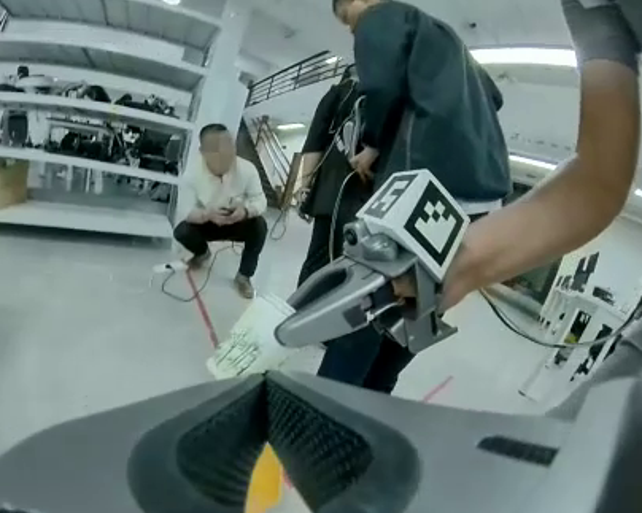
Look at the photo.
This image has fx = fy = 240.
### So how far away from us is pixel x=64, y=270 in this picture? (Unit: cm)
About 86.4 centimeters from the camera.

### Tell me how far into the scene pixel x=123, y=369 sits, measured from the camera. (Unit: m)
Looks like 0.606 meters.

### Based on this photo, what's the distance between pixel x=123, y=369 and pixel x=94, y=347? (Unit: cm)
Straight line: 16.5 centimeters.

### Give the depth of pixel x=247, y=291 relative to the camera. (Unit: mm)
Around 1474 millimeters.

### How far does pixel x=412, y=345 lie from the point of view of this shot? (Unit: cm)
Around 24.6 centimeters.

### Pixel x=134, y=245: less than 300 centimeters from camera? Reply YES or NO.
YES

